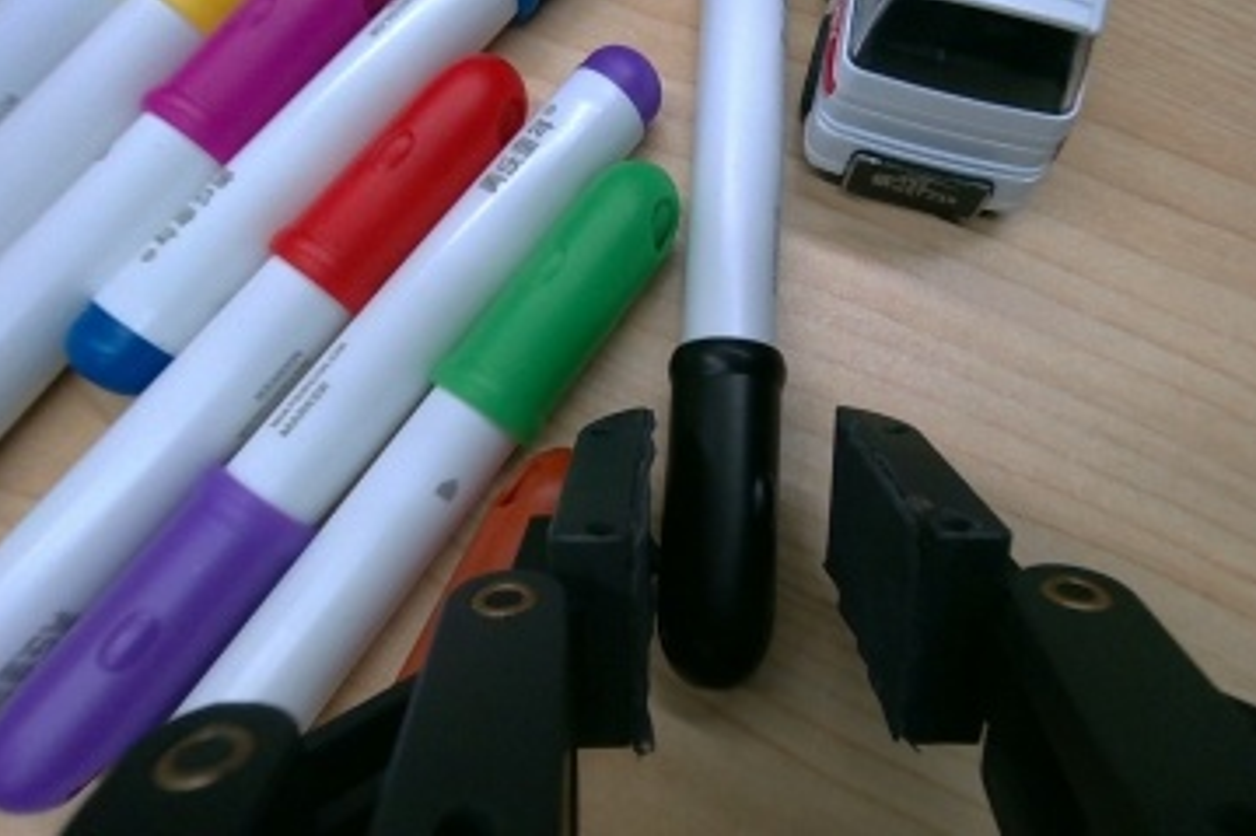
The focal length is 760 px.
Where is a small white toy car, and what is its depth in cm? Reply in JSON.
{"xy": [960, 85], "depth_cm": 10.8}
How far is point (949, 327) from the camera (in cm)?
12.7
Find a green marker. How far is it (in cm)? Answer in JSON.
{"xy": [516, 348], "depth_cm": 10.9}
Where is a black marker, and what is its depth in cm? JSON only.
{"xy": [725, 348], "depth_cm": 9.2}
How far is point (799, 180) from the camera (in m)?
0.133
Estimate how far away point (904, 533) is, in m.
0.073
